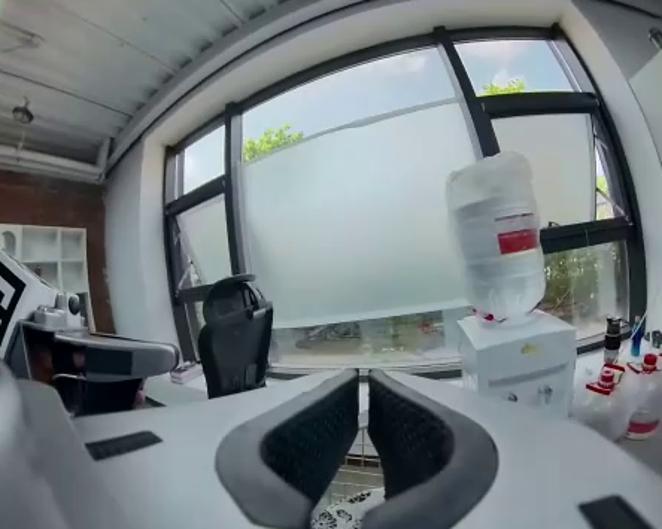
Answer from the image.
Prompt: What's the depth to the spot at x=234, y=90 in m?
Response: about 1.43 m

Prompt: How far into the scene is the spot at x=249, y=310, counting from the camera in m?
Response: about 0.83 m

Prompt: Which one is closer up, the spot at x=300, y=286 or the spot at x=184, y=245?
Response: the spot at x=300, y=286

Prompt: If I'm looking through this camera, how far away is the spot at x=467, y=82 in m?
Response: about 0.92 m

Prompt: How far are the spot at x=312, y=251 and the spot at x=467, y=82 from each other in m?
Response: about 1.39 m

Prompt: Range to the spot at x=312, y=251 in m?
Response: about 1.42 m

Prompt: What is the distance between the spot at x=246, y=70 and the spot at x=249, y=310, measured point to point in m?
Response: about 1.62 m

